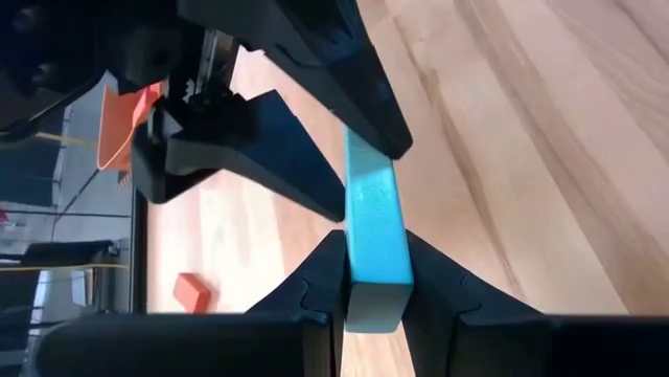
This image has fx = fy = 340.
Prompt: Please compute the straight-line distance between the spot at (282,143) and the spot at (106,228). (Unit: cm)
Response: 371.3 cm

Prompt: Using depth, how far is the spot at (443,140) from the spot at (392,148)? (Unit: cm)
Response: 15.7 cm

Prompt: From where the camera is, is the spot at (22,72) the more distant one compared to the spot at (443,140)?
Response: no

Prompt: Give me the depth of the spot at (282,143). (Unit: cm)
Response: 15.1 cm

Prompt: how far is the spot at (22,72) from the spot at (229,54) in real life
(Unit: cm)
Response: 6.5 cm

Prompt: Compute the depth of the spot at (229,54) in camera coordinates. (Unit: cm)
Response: 13.6 cm

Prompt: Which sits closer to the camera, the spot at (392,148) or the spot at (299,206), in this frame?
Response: the spot at (392,148)

